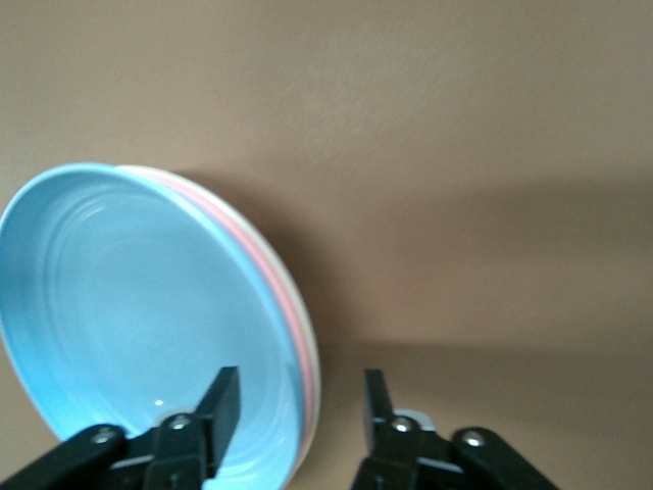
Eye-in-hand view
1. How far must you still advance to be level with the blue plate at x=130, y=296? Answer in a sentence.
The axial distance from the jaws to the blue plate at x=130, y=296 is 2.2 inches.
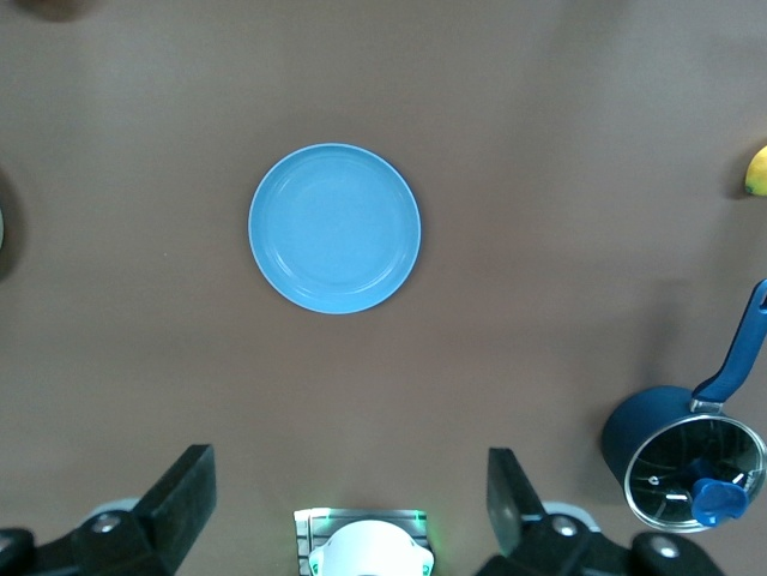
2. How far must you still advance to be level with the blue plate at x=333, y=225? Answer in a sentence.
The axial distance from the jaws to the blue plate at x=333, y=225 is 16.0 inches.
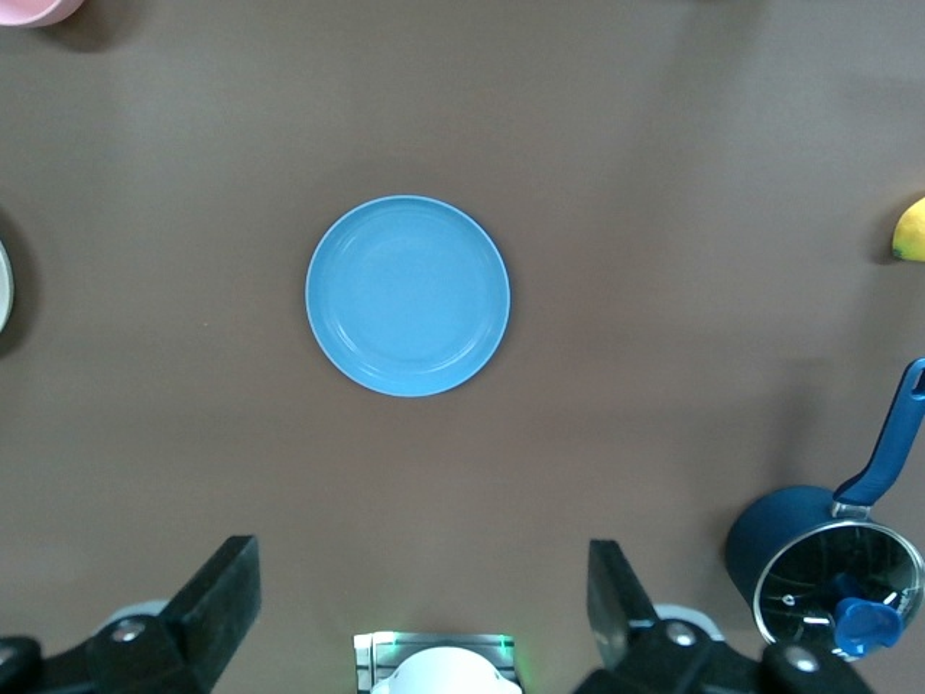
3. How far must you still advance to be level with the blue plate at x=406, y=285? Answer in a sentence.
The axial distance from the jaws to the blue plate at x=406, y=285 is 16.2 inches.
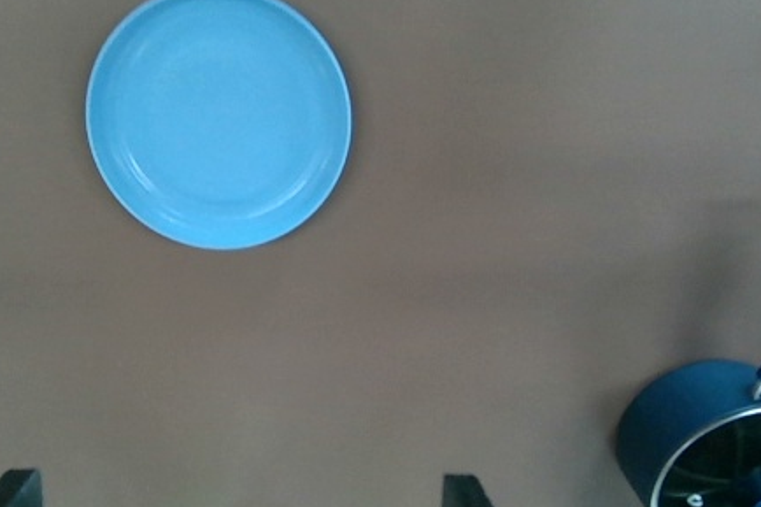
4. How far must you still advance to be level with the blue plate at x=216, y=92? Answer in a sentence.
The axial distance from the jaws to the blue plate at x=216, y=92 is 14.8 inches.
